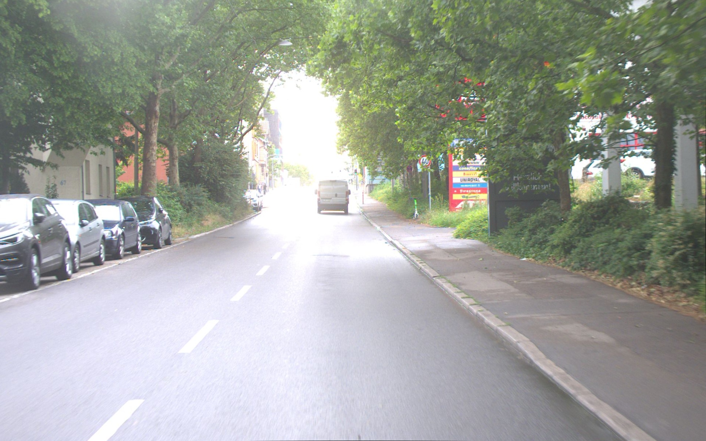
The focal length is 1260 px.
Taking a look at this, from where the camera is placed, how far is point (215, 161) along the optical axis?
6089cm

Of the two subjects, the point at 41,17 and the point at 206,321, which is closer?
the point at 206,321

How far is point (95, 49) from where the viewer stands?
40.2 metres

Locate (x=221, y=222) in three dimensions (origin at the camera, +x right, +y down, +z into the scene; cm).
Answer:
(-534, 26, 5194)

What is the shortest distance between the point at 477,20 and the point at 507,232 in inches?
658

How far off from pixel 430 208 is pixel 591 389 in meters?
54.9

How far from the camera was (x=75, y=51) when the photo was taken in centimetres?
3768

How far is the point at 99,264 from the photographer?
27.7 meters

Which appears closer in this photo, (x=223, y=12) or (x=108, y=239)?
(x=108, y=239)

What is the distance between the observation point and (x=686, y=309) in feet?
49.8

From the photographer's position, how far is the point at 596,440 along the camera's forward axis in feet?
26.5

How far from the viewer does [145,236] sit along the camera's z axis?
3255 centimetres

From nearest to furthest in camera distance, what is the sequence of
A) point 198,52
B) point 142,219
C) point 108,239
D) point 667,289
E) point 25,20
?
point 667,289
point 108,239
point 142,219
point 25,20
point 198,52

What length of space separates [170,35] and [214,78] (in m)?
12.8

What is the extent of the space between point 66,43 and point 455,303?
2344cm

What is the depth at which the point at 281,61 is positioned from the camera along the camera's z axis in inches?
2849

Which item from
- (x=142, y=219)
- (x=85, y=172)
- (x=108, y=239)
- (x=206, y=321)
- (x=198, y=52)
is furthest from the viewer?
(x=85, y=172)

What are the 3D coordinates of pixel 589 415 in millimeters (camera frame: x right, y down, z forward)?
(1687, 1396, 8882)

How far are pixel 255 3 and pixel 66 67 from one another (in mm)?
17492

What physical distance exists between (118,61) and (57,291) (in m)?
20.0

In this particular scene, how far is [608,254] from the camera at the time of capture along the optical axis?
2125 cm

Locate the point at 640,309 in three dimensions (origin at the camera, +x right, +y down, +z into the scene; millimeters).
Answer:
(3570, 1140, 15503)
